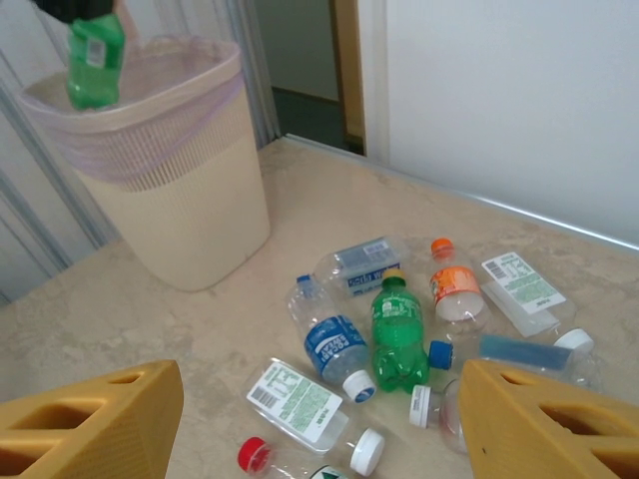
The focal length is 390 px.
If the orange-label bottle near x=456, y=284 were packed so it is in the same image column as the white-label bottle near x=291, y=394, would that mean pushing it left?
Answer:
yes
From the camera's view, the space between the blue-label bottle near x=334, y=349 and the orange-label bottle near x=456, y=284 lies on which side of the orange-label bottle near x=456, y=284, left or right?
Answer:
left
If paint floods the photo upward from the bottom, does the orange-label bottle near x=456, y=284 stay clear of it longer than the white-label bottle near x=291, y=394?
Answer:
yes
